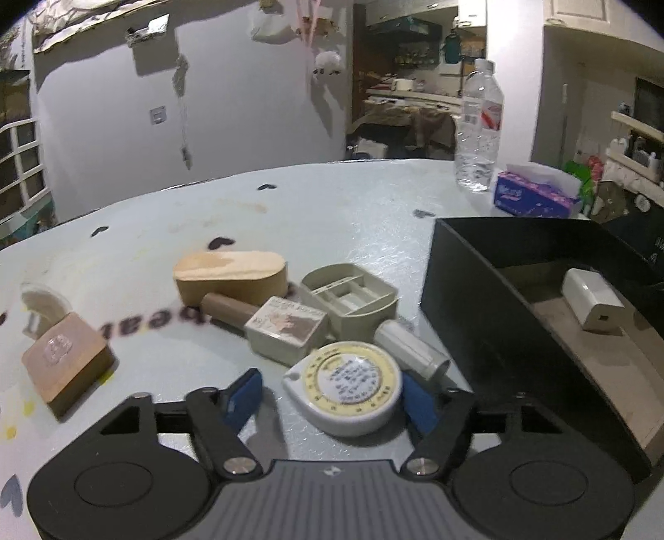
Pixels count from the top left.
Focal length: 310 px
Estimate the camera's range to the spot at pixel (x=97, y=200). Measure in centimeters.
82.5 cm

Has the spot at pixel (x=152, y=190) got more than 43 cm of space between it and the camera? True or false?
true

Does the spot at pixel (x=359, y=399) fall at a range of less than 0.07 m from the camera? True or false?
false

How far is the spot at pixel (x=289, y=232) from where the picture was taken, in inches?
12.1 in

